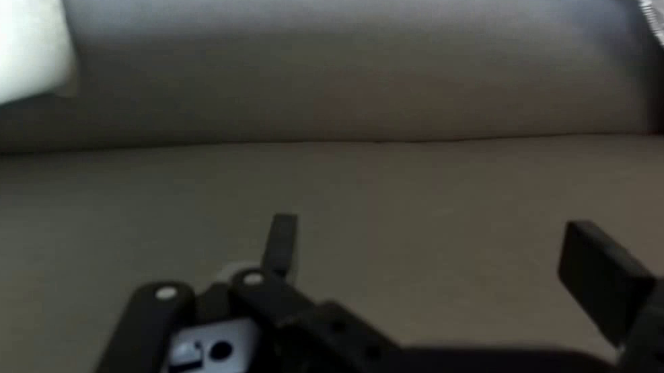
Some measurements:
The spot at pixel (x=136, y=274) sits thirty-four centimetres from the camera.
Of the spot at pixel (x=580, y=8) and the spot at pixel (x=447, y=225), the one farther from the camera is the spot at pixel (x=580, y=8).
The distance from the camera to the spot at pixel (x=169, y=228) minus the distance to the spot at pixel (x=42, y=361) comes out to ten centimetres.
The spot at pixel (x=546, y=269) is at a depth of thirty-eight centimetres.
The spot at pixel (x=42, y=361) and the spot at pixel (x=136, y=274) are eight centimetres apart.
